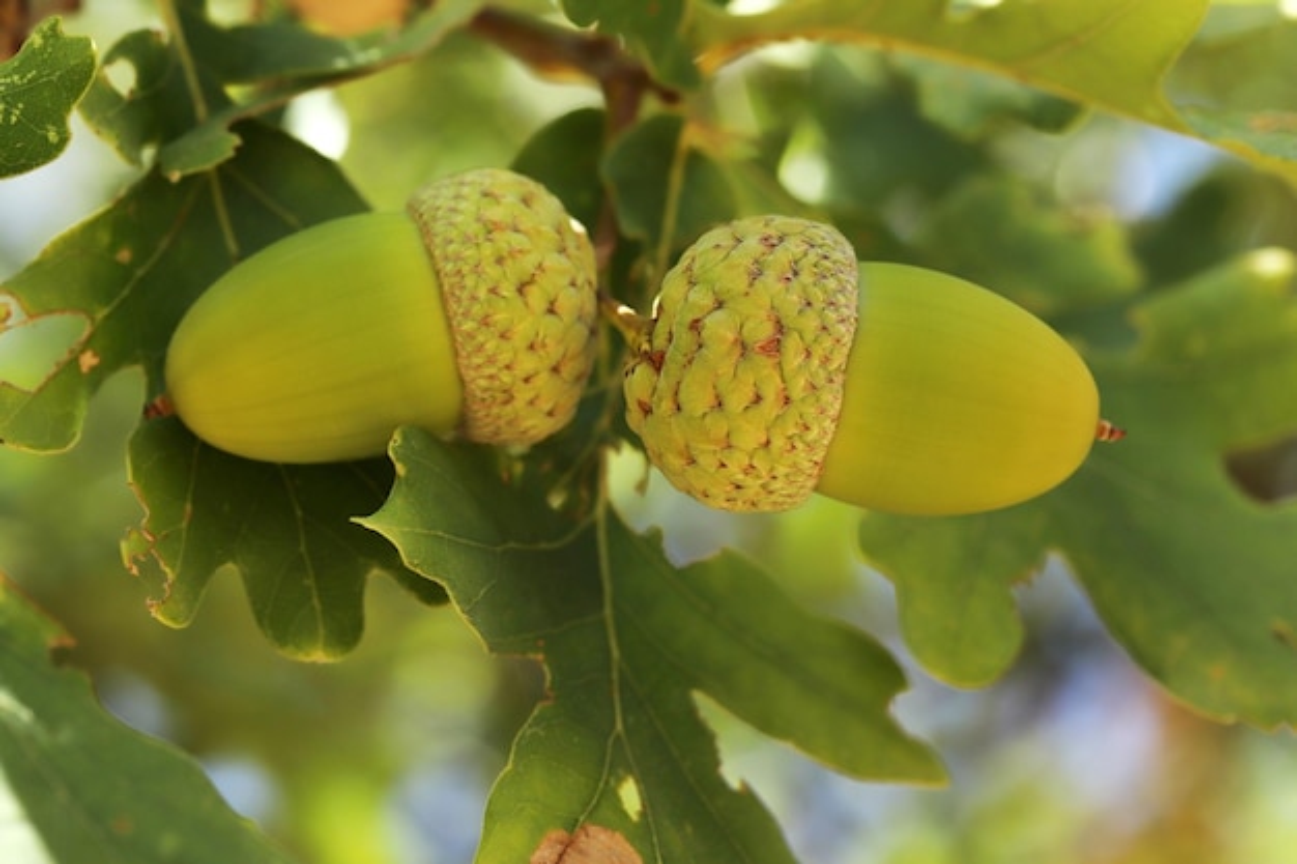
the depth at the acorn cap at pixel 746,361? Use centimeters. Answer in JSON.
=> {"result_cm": 13.6}
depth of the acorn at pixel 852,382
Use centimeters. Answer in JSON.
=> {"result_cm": 13.7}
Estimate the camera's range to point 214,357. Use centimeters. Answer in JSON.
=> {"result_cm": 13.7}
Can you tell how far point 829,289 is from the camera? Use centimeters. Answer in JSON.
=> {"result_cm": 13.7}
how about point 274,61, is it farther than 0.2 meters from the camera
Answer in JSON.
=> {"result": false}
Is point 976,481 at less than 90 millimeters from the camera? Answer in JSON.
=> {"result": false}
